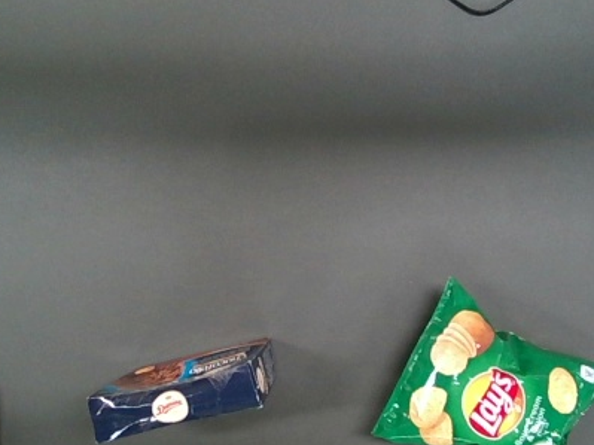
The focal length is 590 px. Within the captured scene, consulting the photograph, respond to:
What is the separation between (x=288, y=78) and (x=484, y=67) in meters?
0.205

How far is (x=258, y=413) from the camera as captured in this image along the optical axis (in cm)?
61.9

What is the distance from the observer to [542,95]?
62.0cm

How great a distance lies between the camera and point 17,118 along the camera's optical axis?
0.638m

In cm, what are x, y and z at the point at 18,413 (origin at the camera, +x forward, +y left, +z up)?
(63.2, 29.7, -20.4)

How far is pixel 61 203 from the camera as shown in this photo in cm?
63.3

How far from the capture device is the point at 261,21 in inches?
24.99

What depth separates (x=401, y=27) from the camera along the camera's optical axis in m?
0.628

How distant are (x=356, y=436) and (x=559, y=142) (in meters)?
0.378

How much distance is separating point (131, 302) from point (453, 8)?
45.5 cm

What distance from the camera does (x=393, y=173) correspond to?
2.041 feet

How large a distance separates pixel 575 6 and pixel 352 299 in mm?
382

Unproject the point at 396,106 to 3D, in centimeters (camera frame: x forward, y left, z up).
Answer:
(62.4, -10.4, 12.1)

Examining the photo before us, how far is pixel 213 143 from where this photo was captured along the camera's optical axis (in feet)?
2.064

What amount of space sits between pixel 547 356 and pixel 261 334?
29.2 centimetres

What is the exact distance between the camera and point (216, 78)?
2.077 feet

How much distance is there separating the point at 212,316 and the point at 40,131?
26.2 cm

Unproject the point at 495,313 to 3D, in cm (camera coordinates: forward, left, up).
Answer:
(61.6, -21.1, -9.7)
